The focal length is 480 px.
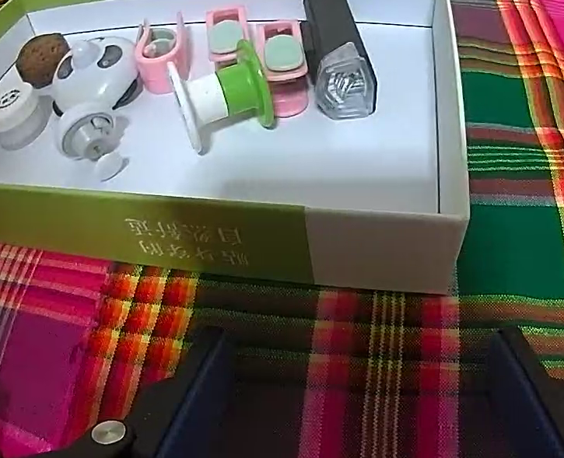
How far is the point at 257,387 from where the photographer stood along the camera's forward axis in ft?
0.40

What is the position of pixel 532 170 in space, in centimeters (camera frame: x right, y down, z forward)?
(8.7, -2.0, 15.0)

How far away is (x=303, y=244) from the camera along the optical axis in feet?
0.39

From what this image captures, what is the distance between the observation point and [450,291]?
0.13 m

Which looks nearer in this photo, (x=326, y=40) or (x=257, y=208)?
(x=257, y=208)

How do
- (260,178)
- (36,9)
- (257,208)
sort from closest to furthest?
1. (257,208)
2. (260,178)
3. (36,9)

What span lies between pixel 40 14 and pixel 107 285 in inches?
7.70

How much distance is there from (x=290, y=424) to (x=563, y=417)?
0.218 feet

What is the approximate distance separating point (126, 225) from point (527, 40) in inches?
7.85

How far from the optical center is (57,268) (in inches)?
5.93

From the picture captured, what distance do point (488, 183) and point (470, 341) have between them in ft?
0.19

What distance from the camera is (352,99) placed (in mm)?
166

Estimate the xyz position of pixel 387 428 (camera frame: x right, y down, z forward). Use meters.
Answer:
(0.025, 0.050, 0.109)

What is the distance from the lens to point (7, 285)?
150 mm

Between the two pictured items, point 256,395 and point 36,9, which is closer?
point 256,395

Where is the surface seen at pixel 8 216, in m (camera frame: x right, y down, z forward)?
(-0.091, -0.003, 0.140)

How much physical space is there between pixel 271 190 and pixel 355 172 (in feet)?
0.10

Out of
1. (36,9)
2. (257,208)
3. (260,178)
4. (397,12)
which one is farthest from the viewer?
(36,9)

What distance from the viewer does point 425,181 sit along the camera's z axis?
151 mm

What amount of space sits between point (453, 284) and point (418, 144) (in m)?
0.06

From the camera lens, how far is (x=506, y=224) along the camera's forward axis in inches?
5.46

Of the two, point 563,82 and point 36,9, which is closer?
point 563,82

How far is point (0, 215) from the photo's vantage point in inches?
5.57
